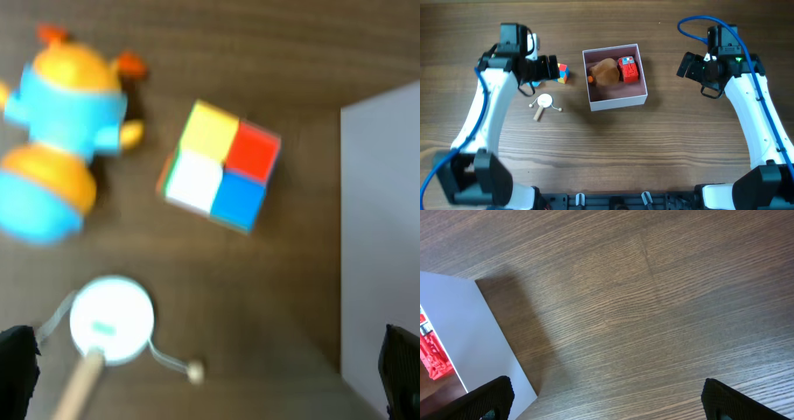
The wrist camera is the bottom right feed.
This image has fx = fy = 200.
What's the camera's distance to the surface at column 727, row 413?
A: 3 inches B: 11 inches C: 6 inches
A: 3 inches

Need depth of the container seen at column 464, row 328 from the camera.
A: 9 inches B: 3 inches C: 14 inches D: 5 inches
A: 9 inches

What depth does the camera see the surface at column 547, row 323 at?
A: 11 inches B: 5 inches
A: 11 inches

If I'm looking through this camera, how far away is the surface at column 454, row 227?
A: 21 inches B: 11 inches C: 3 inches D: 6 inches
B: 11 inches

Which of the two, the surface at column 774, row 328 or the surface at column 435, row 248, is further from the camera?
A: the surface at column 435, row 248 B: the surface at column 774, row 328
A: the surface at column 435, row 248

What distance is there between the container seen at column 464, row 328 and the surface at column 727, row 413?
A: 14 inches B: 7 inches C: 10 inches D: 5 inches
C: 10 inches

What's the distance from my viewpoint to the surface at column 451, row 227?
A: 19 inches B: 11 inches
B: 11 inches

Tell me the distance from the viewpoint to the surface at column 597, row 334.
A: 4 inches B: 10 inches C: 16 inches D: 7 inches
B: 10 inches

